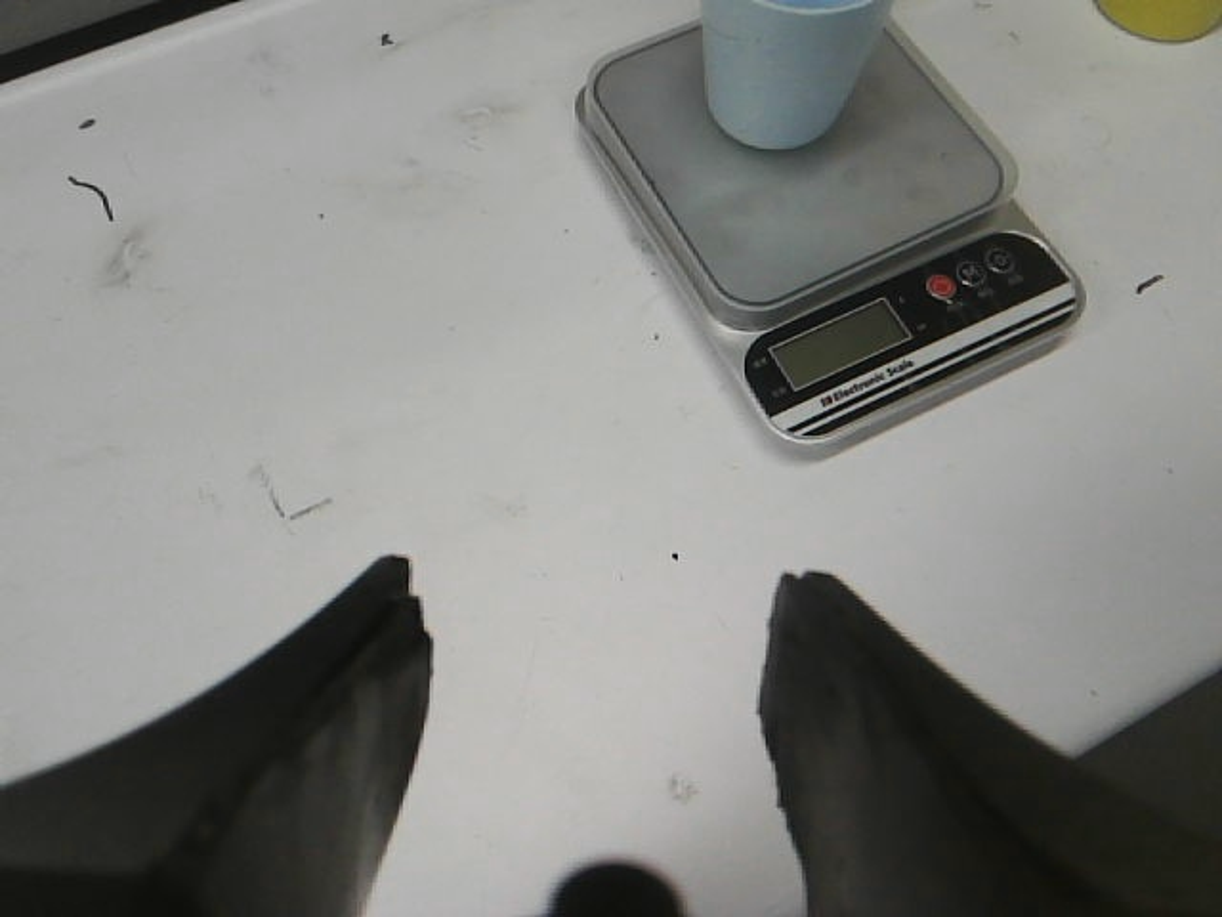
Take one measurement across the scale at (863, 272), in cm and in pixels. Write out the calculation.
Actual span ≈ 14.5 cm
Edge pixels: (684, 290), (970, 114)
Span in pixels = √((970 - 684)² + (290 - 114)²) = 336 px
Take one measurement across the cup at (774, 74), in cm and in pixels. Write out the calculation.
Actual span ≈ 5.9 cm
Edge pixels: (705, 74), (860, 74)
Span in pixels = 860 - 705 = 155 px
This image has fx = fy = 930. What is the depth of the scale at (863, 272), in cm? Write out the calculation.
Depth = focal length · actual span / span in pixels = 930 · 14.5 / 336 = 40.1 cm
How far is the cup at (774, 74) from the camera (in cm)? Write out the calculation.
Depth = focal length · actual span / span in pixels = 930 · 5.9 / 155 = 35.4 cm
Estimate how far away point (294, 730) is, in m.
0.079
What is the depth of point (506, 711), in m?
0.334
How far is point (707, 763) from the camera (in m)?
0.326
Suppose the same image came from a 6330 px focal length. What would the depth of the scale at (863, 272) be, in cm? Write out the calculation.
Depth = focal length · actual span / span in pixels = 6330 · 14.5 / 336 = 273.2 cm
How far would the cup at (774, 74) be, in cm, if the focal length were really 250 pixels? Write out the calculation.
Depth = focal length · actual span / span in pixels = 250 · 5.9 / 155 = 9.5 cm
